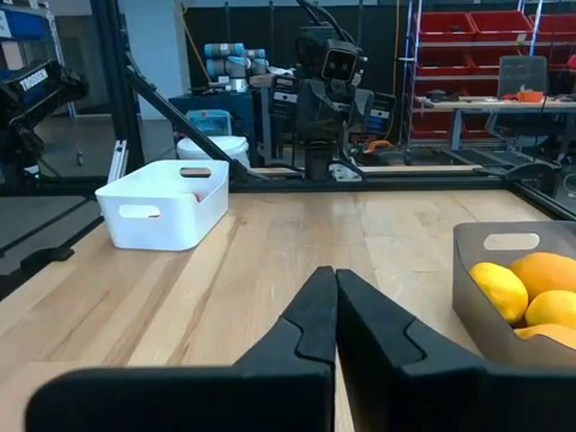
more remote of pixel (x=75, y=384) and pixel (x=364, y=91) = pixel (x=364, y=91)
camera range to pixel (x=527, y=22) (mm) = 3592
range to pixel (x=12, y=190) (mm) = 801
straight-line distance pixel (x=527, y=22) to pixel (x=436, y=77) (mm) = 973
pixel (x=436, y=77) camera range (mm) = 3718
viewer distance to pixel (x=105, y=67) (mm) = 693
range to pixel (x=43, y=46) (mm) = 3727
